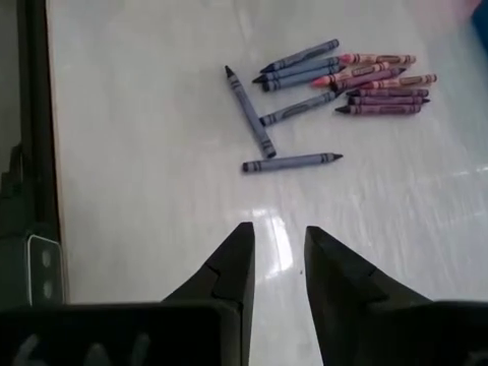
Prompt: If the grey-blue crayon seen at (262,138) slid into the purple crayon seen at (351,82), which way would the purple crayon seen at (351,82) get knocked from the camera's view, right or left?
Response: right

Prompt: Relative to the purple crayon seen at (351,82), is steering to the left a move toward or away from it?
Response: away from

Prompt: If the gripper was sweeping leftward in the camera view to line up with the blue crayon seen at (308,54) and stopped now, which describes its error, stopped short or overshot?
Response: overshot

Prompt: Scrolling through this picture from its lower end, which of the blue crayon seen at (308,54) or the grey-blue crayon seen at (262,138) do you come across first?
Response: the grey-blue crayon

